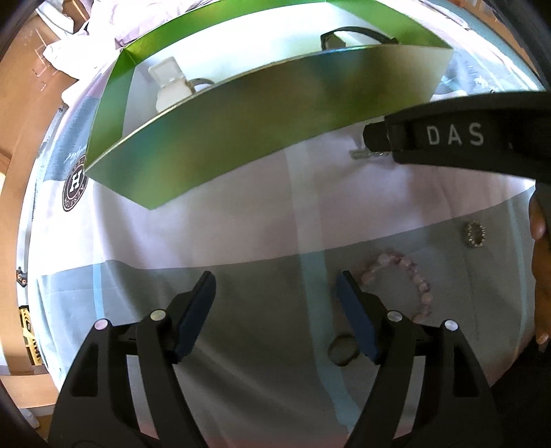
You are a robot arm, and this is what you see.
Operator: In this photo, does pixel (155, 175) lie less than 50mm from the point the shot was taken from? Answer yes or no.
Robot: no
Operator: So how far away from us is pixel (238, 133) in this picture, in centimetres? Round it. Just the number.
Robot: 11
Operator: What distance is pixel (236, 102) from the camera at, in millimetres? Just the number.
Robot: 92
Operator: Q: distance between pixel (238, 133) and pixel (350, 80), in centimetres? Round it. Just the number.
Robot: 7
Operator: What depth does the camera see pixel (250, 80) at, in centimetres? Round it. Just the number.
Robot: 8
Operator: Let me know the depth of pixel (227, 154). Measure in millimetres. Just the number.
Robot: 129
